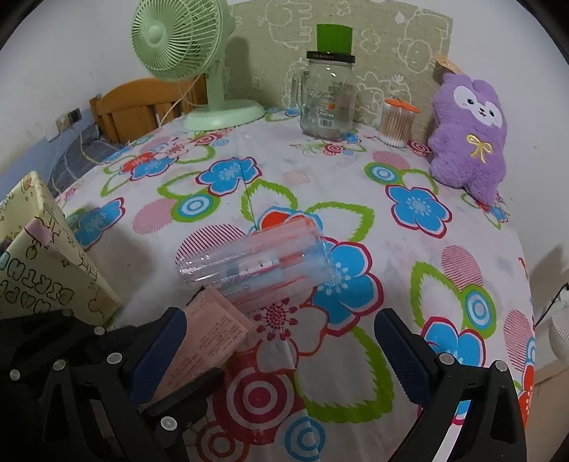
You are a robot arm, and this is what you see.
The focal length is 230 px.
- What's the z-distance of the flowered tablecloth at <411, 258> from the camera (mm)?
- 168 millimeters
- Is the distance from the camera to point <369, 145> greater than the distance to point <233, 312>? (yes/no)
- yes
- Guess how far point <370, 270> is from the lens. (in mm)
- 161 millimeters
- How far is it from point <118, 196> over to the flowered tablecloth at <411, 258> (mm)?
- 338 millimeters
